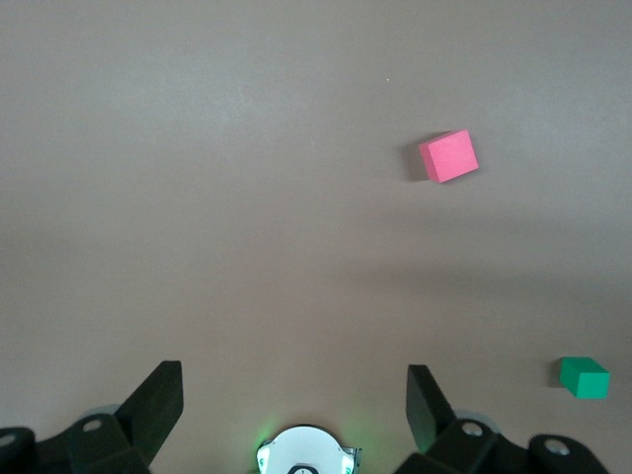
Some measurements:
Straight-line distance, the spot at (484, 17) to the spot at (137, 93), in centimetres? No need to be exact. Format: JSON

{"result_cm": 54}

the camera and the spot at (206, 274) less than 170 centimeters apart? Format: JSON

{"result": true}

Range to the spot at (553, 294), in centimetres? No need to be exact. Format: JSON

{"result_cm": 66}

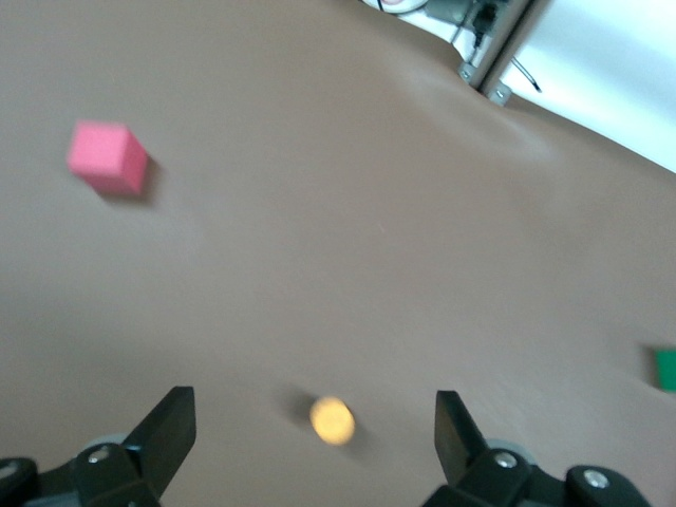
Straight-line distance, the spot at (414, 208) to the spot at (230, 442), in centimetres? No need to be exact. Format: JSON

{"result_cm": 36}

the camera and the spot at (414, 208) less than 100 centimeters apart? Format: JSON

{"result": true}

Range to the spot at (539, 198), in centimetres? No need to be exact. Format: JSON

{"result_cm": 56}

